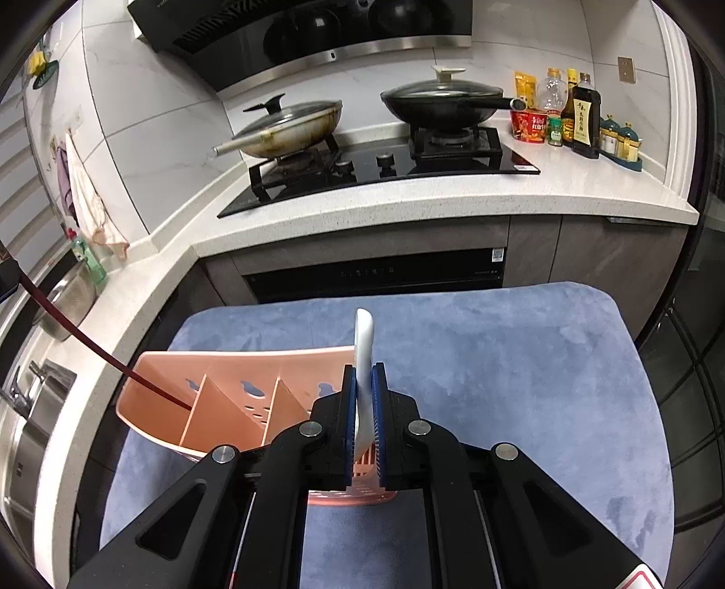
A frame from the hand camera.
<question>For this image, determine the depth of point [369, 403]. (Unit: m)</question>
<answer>About 0.117 meters</answer>
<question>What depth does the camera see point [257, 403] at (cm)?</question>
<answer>About 18.7 centimeters</answer>
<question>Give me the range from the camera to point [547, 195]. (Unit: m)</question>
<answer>About 0.400 meters</answer>
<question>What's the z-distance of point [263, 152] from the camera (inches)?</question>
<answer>About 23.7 inches</answer>
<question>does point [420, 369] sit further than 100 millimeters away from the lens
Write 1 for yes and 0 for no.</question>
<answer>1</answer>
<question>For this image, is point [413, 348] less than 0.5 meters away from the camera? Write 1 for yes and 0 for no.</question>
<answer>1</answer>
